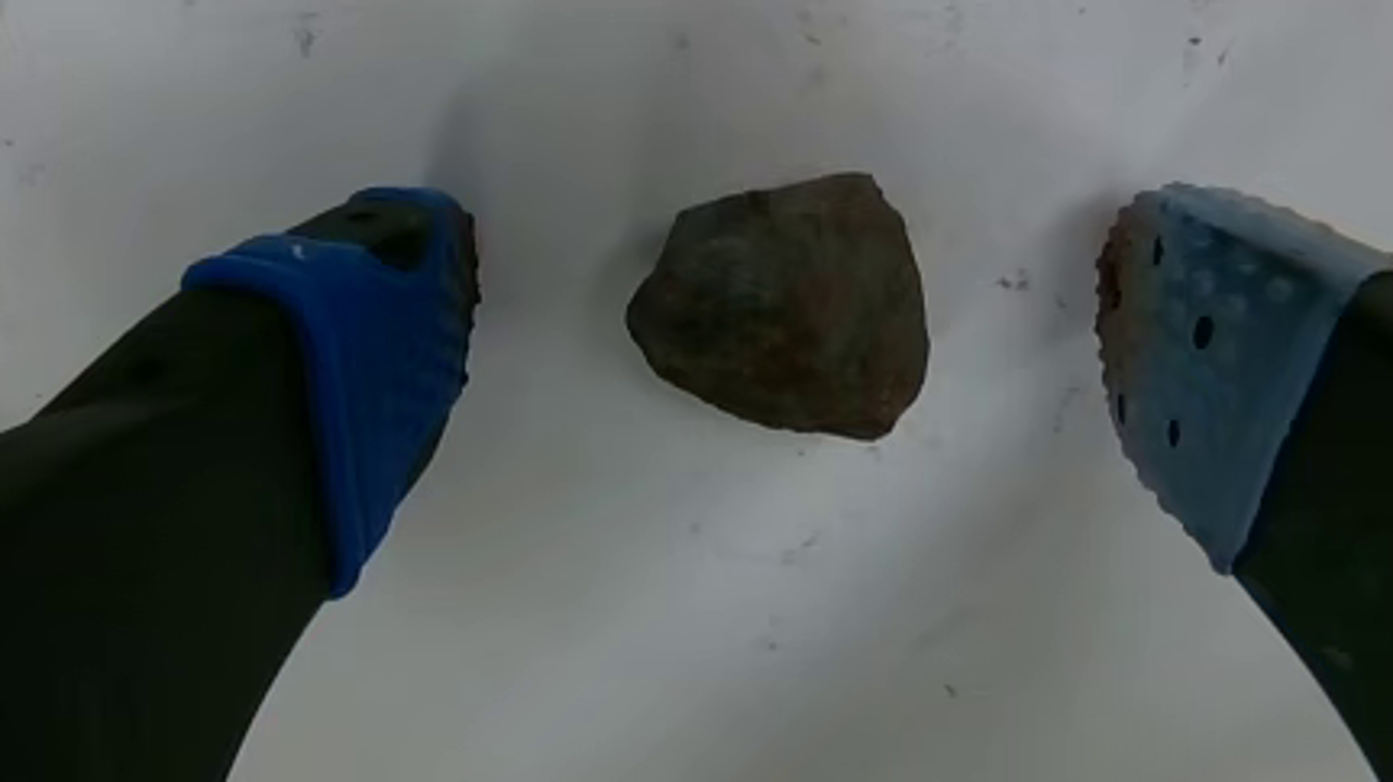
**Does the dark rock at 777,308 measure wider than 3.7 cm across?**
no

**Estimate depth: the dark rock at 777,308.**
9.8 cm

